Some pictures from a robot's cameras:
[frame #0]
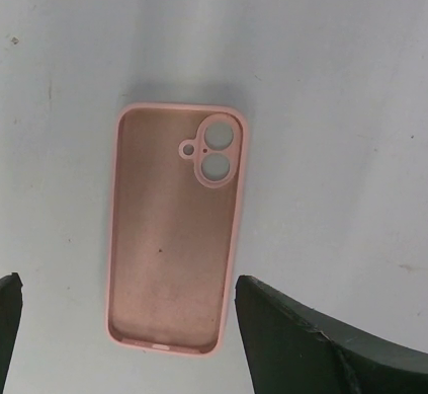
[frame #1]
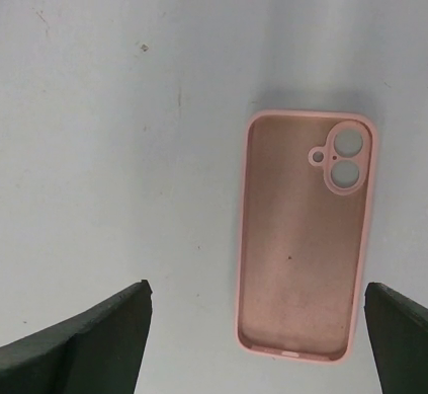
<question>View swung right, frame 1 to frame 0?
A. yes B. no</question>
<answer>A.</answer>
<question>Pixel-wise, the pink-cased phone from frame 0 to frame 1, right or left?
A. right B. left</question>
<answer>A.</answer>
